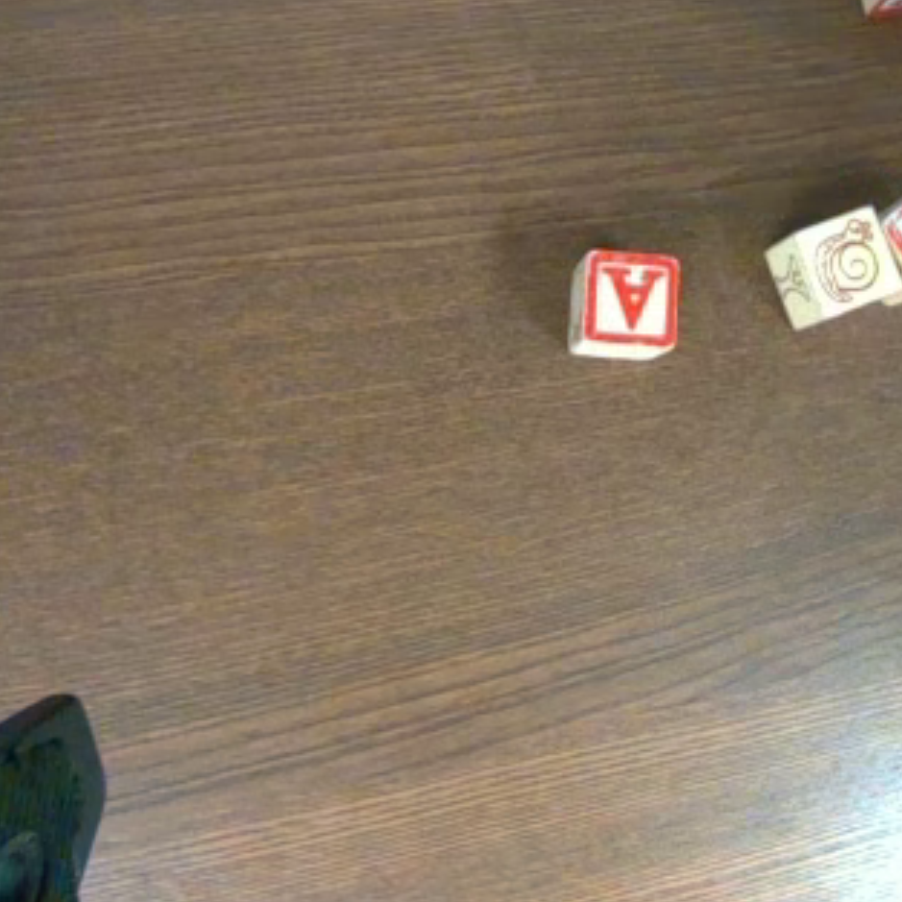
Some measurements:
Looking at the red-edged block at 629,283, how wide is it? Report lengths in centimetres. 3.3 cm
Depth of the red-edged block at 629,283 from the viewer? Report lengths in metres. 0.296 m
